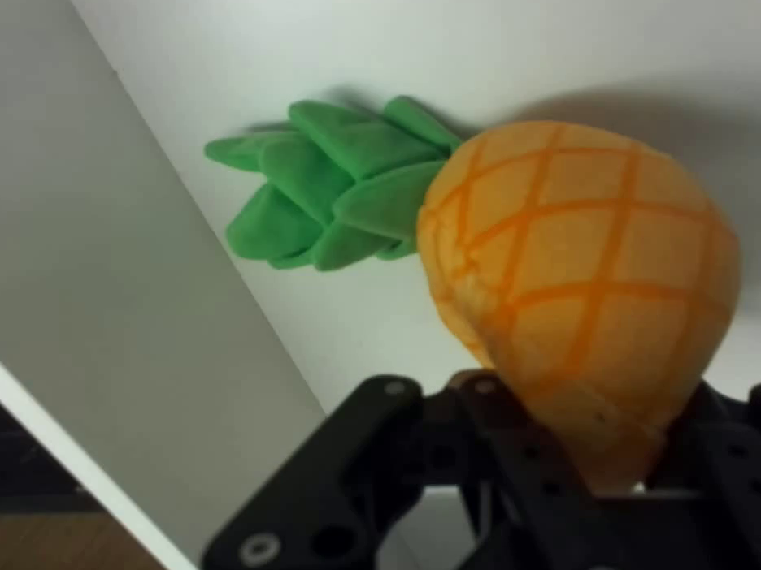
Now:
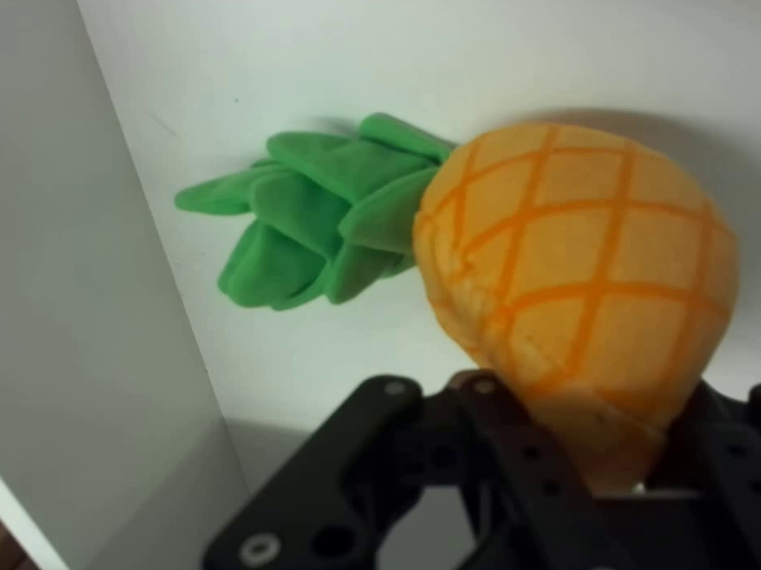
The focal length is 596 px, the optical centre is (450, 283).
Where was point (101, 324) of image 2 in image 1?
[256, 433]
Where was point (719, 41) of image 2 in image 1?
[716, 55]
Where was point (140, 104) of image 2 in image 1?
hidden
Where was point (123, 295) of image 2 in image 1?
[268, 404]
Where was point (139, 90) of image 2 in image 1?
hidden
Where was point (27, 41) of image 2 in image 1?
[157, 225]
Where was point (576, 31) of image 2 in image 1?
[582, 86]
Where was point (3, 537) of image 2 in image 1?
out of view
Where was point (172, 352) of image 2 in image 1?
hidden
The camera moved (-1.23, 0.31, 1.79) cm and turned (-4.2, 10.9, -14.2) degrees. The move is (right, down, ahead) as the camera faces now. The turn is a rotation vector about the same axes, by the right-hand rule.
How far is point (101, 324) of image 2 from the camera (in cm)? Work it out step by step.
In image 1: (256, 433)
Lens distortion: small
Corrected for the turn = (256, 433) rotated by (4.2, -10.9, 14.2) degrees = (96, 329)
Parallax in x = 96 - 101 = -5 px, too small to triangulate
Estimated depth: about 20.1 cm
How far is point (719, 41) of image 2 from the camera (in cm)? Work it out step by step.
In image 1: (716, 55)
Lens distortion: small
Corrected for the turn = (716, 55) rotated by (4.2, -10.9, 14.2) degrees = (645, 79)
Parallax in x = 645 - 719 = -74 px
Pixels from centre = 645 - 450 = 195 px
Depth = (focal length * move right - pixels from centre * move ahead) / parallax = (596 * (-1.23) - 195 * 1.79) / (-74) = (-733.08 - 349.05) / (-74) = -1082.13 / (-74) = 14.6 cm
